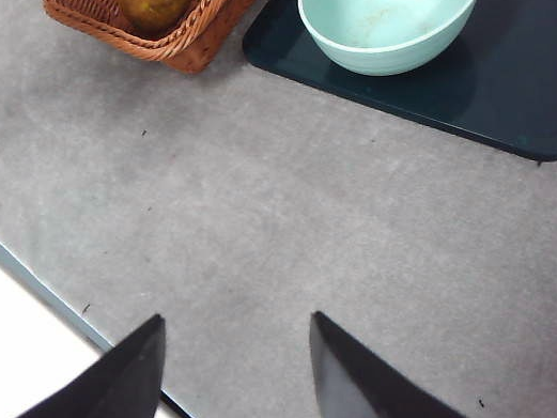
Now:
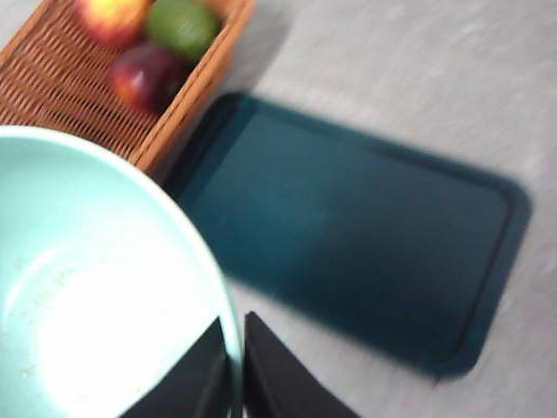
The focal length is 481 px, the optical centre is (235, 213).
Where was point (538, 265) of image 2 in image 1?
out of view
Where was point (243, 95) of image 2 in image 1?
out of view
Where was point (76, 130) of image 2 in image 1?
out of view
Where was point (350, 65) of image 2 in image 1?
out of view
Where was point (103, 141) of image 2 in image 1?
out of view
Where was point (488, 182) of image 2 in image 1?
out of view
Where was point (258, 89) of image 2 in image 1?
out of view
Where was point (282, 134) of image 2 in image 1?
out of view
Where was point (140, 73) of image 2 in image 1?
out of view
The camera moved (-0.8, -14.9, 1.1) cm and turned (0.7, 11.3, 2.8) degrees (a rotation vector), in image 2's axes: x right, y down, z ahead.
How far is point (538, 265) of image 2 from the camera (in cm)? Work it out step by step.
Same point in image 1: out of view, so can't triangulate
Estimated depth ≈ 33.8 cm
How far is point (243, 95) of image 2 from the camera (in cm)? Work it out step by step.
Same point in image 1: out of view, so can't triangulate
Estimated depth ≈ 43.4 cm
